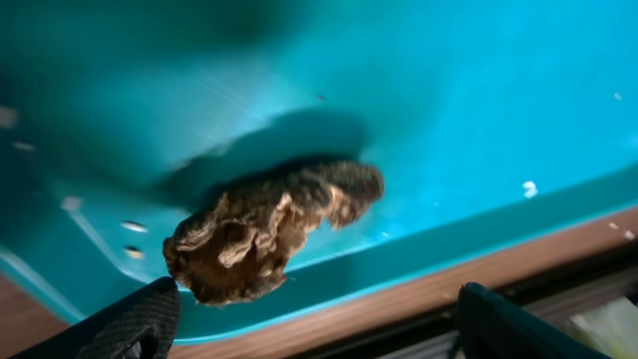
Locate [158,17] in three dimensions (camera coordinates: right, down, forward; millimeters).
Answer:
(-36, -36, 71)

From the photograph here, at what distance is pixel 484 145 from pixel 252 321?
120 mm

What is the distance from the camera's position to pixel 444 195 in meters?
0.14

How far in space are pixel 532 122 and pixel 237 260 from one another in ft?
0.41

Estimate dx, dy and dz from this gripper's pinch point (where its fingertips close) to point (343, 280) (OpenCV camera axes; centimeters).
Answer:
(1.1, 1.1, 4.8)

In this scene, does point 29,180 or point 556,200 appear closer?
point 29,180

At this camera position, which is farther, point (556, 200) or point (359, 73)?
point (556, 200)

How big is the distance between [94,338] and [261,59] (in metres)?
0.07

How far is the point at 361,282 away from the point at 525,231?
0.09m

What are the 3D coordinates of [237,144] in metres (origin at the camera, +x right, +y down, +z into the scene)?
(-0.025, -0.011, 0.096)

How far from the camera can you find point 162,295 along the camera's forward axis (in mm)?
85

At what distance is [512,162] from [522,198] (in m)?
0.03

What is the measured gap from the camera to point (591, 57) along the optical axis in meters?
0.12

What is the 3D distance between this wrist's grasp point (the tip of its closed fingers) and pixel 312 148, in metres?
0.04

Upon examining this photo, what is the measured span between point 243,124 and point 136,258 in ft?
0.21

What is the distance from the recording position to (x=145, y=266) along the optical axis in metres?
0.12

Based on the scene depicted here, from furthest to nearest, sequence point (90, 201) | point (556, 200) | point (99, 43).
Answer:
point (556, 200) > point (90, 201) > point (99, 43)

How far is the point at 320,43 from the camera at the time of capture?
0.278 feet

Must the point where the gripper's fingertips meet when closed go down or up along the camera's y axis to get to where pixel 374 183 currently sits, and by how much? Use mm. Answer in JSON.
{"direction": "up", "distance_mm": 33}

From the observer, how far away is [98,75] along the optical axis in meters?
0.07

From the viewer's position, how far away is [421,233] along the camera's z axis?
0.504 ft

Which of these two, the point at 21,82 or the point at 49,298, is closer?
the point at 21,82

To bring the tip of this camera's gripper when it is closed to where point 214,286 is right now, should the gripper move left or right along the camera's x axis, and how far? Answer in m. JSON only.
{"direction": "left", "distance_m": 0.026}

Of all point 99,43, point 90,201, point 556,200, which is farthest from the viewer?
point 556,200

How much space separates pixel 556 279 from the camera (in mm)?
247

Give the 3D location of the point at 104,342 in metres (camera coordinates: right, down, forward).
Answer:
(-0.042, 0.032, 0.063)

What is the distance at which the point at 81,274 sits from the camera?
4.17 inches
